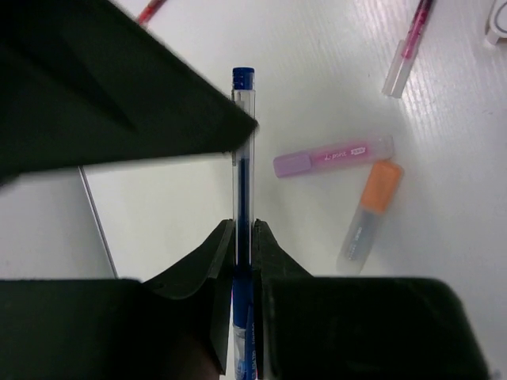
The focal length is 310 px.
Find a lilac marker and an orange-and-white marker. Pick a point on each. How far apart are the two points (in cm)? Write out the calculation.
Lilac marker: pixel (333, 156), depth ≈ 28.9 cm
Orange-and-white marker: pixel (367, 215), depth ≈ 28.1 cm
Gap in the image plane ≈ 6.2 cm
Depth gap = 28.9 - 28.1 = 0.8 cm
Straight-line distance = sqrt(gap in the image plane^2 + depth gap^2) = sqrt(6.2^2 + 0.8^2) = 6.3 cm
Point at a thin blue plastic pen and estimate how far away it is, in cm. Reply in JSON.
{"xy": [244, 182], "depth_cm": 12.3}
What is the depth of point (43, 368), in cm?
2.8
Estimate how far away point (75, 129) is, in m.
0.082
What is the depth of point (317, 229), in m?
0.325
